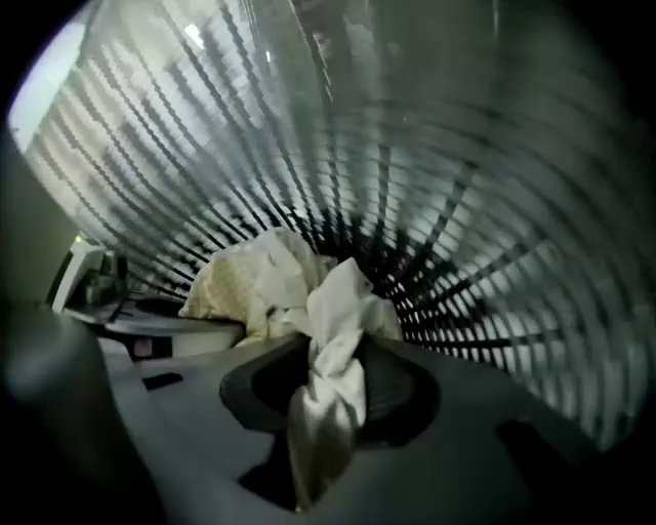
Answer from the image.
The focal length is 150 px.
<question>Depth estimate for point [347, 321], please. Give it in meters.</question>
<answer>0.096 m or so.</answer>
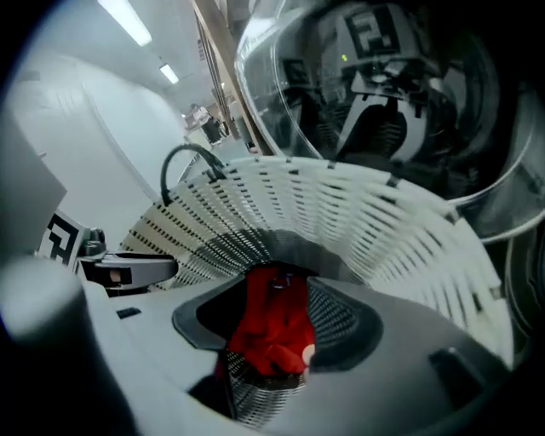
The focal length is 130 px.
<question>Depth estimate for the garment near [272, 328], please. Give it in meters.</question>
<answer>0.251 m or so.</answer>
